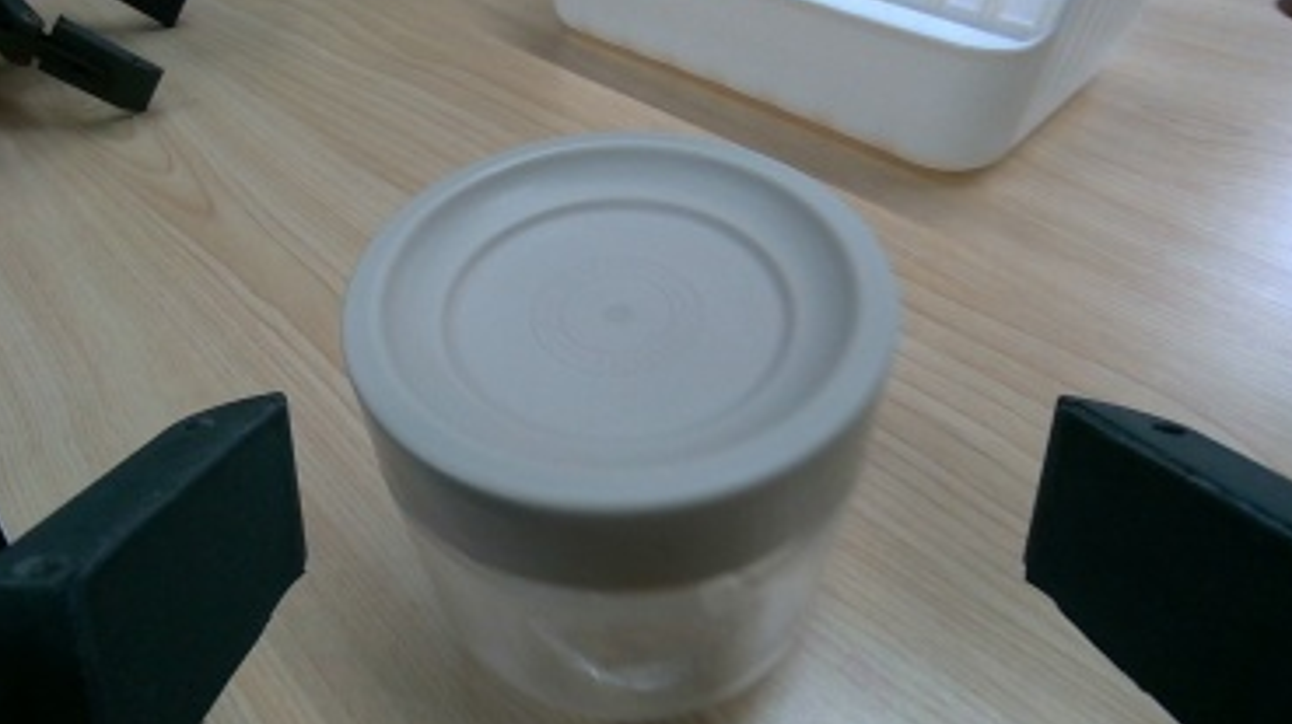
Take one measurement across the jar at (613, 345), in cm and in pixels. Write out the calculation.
Physical size ≈ 10.7 cm
Edges: (517, 689), (671, 140)
Apparent size = √((671 − 517)² + (689 − 140)²) = 570 px
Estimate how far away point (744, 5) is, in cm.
26.9
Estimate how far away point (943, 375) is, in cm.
20.7
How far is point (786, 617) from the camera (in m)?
0.158
